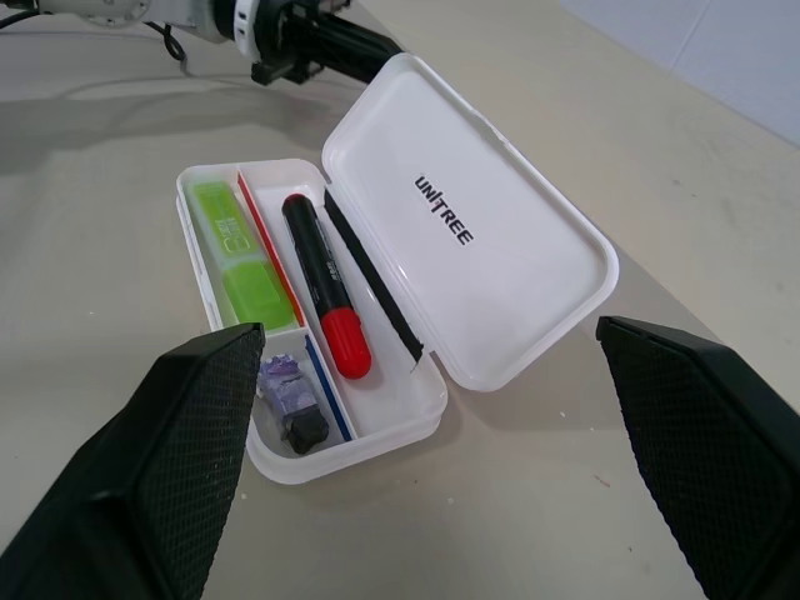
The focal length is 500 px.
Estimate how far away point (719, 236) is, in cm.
42.9
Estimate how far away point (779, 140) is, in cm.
62.0
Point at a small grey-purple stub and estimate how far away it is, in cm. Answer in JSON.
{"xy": [289, 406], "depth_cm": 21.4}
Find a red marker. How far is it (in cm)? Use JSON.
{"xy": [328, 291], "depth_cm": 26.1}
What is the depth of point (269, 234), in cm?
29.9
